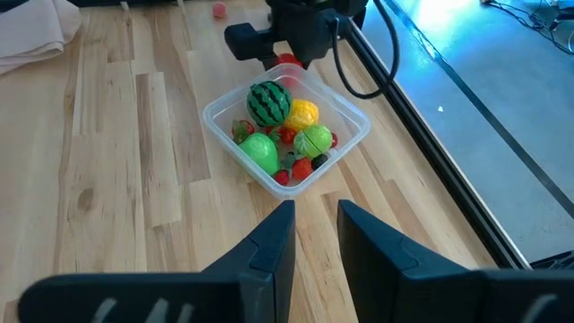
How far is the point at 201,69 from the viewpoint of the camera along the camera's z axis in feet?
1.693

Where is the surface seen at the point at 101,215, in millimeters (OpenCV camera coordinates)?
(-229, 64, 353)

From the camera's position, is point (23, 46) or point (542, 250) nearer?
point (23, 46)

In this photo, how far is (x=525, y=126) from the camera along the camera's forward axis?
6.299 feet

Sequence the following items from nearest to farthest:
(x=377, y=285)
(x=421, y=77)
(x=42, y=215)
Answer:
(x=377, y=285) < (x=42, y=215) < (x=421, y=77)

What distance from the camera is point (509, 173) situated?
1681 millimetres

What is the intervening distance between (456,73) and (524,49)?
835 mm

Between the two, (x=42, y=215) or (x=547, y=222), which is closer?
(x=42, y=215)

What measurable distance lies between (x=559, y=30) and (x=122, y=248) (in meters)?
3.702

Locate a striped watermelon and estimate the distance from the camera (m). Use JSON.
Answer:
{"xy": [268, 102], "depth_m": 0.383}

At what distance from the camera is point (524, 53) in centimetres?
241.4

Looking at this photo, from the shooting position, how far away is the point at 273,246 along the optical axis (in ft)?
0.228

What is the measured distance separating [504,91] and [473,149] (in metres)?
0.728

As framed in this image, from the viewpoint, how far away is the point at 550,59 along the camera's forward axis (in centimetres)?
239.1

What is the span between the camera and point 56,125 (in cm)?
42.0

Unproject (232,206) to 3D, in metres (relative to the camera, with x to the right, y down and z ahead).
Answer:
(-0.073, 0.057, 0.378)

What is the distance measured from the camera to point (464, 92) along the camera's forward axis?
204.8cm

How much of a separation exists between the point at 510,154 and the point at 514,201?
1.144 ft
